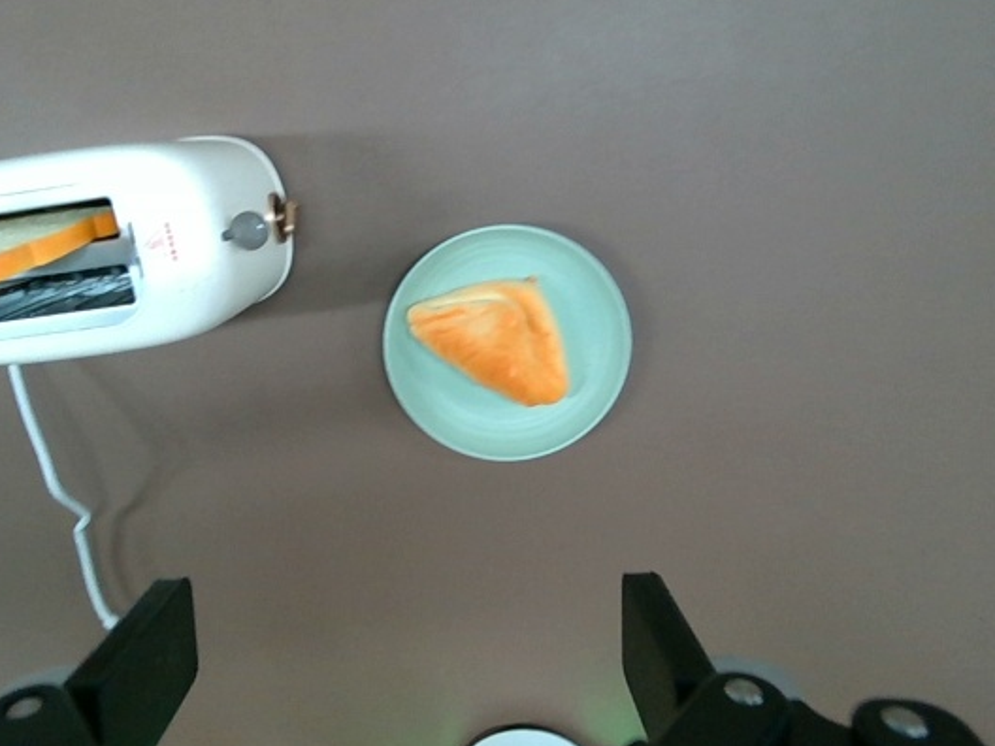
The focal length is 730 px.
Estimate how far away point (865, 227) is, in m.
0.571
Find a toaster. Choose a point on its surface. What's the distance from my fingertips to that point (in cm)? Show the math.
Where the fingertips would meet: pixel (414, 569), depth ≈ 15.5 cm
Toaster: pixel (198, 251), depth ≈ 44.0 cm
Forward = object depth − fingertip depth = 44.0 − 15.5 = 28.5 cm
Right of the fingertips ≈ -14.9 cm
Down from the fingertips ≈ -9.5 cm
Straight-line distance = √(forward² + right² + down²) = √(28.5² + (-14.9)² + (-9.5)²) = 33.5 cm
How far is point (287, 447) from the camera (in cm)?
64.2
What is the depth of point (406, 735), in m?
0.711
